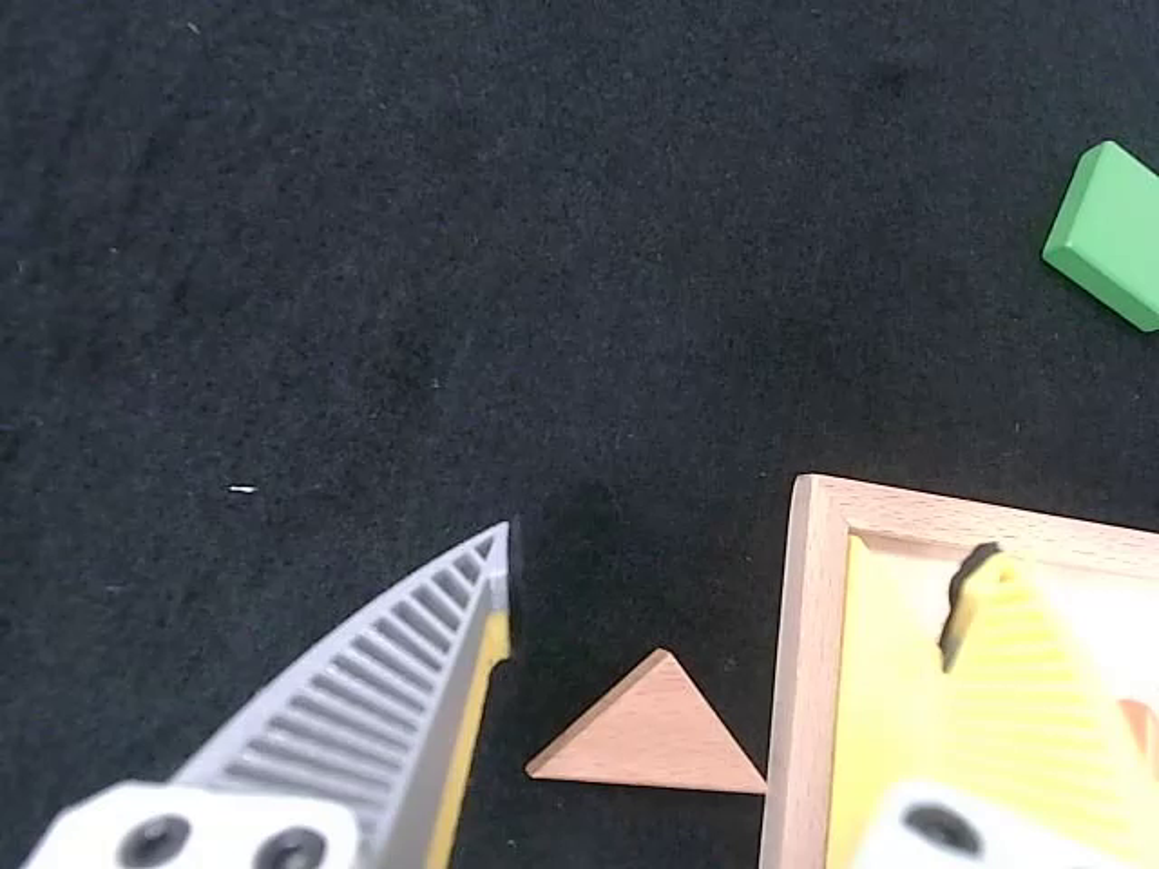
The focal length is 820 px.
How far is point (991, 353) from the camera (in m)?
0.20
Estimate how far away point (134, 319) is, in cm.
15.3
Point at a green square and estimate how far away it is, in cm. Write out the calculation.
Position in the image: (1109, 232)
Endpoints: (1100, 143), (1100, 301)
Apparent size = 301 - 143 = 158 px
Actual size ≈ 3.9 cm
Distance from the camera = focal length * actual size / apparent size = 820 * 3.9 / 158 = 20.2 cm
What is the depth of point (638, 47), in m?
0.19
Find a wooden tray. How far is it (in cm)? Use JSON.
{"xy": [808, 687], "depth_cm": 15.2}
